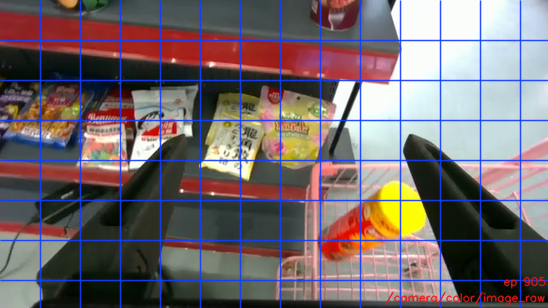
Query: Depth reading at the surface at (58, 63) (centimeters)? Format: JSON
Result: {"estimate_cm": 82.0}
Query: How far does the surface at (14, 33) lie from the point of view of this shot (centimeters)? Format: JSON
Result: {"estimate_cm": 37.0}
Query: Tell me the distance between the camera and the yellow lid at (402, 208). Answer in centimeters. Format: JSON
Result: {"estimate_cm": 36.6}
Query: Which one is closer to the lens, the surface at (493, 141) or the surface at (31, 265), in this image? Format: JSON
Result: {"estimate": "surface at (31, 265)"}
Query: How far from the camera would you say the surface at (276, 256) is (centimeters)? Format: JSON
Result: {"estimate_cm": 104.7}
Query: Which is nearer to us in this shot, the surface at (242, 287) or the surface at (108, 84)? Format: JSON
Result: {"estimate": "surface at (108, 84)"}
